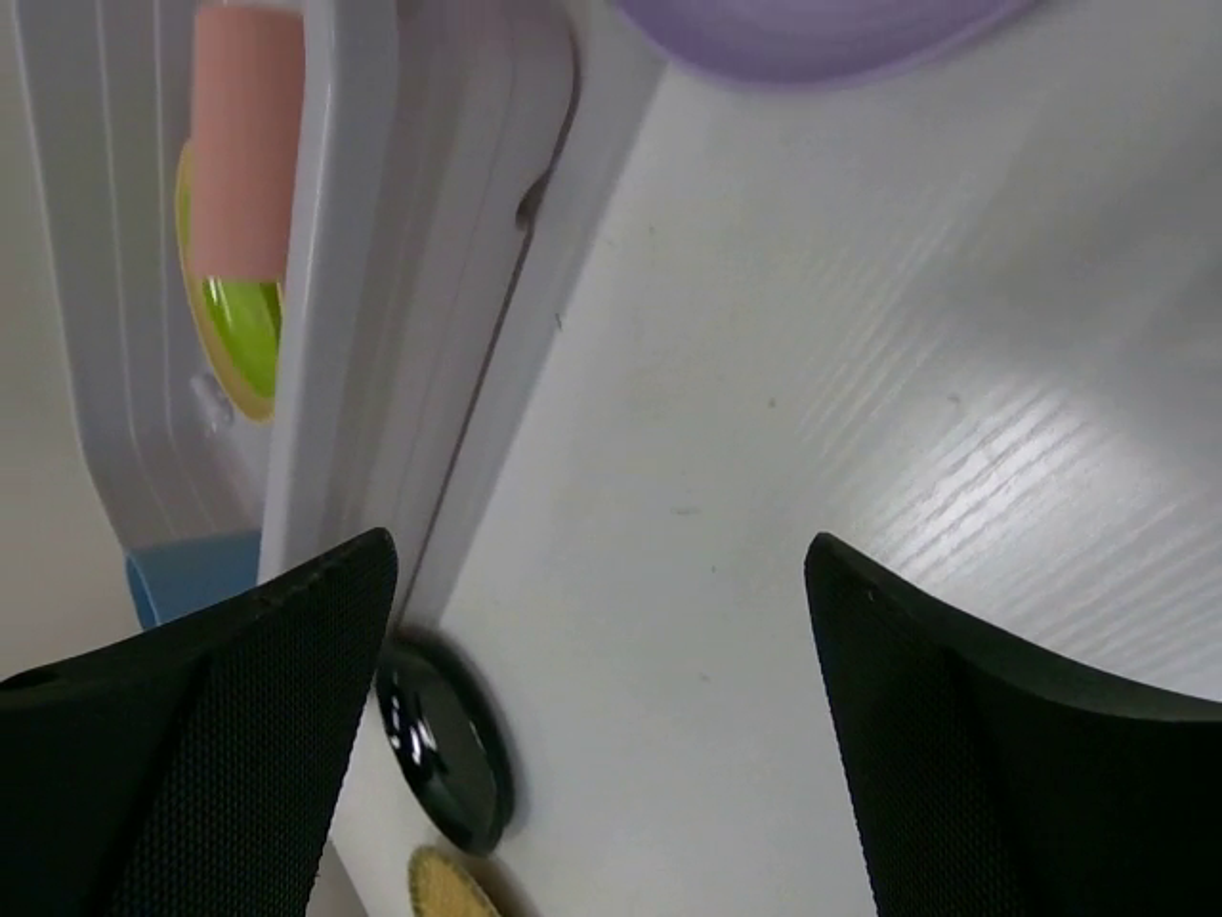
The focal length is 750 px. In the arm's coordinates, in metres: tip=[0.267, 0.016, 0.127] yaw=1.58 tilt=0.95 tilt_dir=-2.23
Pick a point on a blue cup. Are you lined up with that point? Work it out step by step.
Blue cup: pixel (180, 577)
Where the gripper would land if it went straight down: (892, 431)
Offset right in the image ≈ -0.414 m
Offset up in the image ≈ -0.173 m
Image right, in the arm's axes = (cos(yaw), sin(yaw)) = (cos(1.58), sin(1.58)) = (-0.009, 1.000)
Image up, in the arm's axes = (-sin(yaw), cos(yaw)) = (-1.000, -0.009)
Move = offset right × image right + offset up × image up = -0.414 × (-0.009, 1.000) + (-0.173) × (-1.000, -0.009) = (0.177, -0.412) m
Goal = tip + move = (0.267, 0.016) + (0.177, -0.412) = (0.444, -0.396) m
Distance to move = √(0.177² + (-0.412)²) = 0.448 m
Lined up (within 0.02 m)? 0.448 ≥ 0.02, so no
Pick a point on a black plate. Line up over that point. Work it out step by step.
Black plate: pixel (443, 734)
Where the gripper would land if it went straight down: (892, 431)
Offset right in the image ≈ -0.268 m
Offset up in the image ≈ -0.267 m
Image right, in the arm's axes = (cos(yaw), sin(yaw)) = (cos(1.58), sin(1.58)) = (-0.009, 1.000)
Image up, in the arm's axes = (-sin(yaw), cos(yaw)) = (-1.000, -0.009)
Move = offset right × image right + offset up × image up = -0.268 × (-0.009, 1.000) + (-0.267) × (-1.000, -0.009) = (0.269, -0.266) m
Goal = tip + move = (0.267, 0.016) + (0.269, -0.266) = (0.536, -0.250) m
Distance to move = √(0.269² + (-0.266)²) = 0.378 m
Lined up already (within 0.02 m)? 0.378 ≥ 0.02, so no
